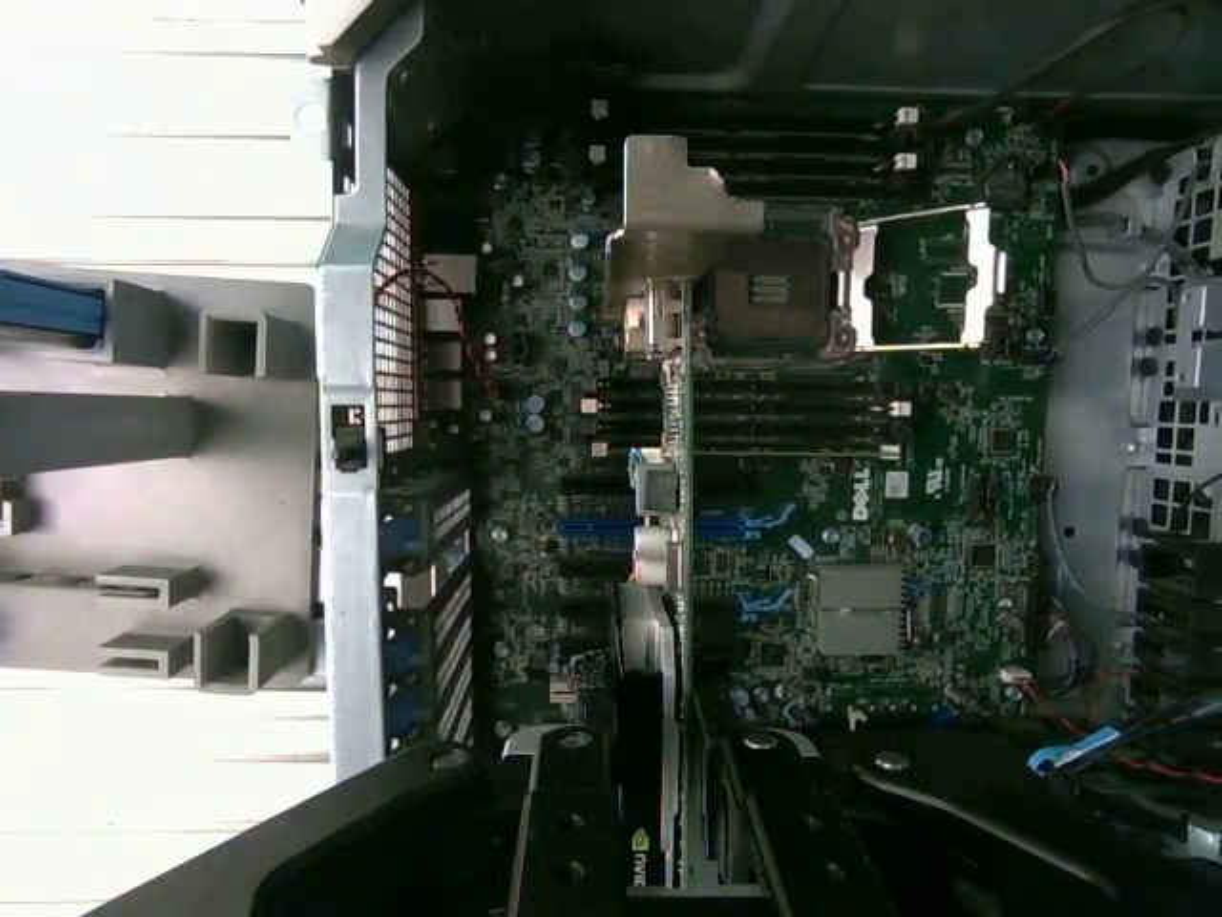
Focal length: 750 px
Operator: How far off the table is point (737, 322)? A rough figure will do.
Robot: 0 mm.
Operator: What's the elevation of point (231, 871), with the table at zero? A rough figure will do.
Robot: 304 mm.
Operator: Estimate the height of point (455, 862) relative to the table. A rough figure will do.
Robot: 283 mm.
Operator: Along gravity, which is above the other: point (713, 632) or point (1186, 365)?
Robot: Point (1186, 365).
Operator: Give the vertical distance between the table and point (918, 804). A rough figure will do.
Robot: 283 mm.
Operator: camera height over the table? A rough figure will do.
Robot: 374 mm.
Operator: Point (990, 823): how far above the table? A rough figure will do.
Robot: 289 mm.
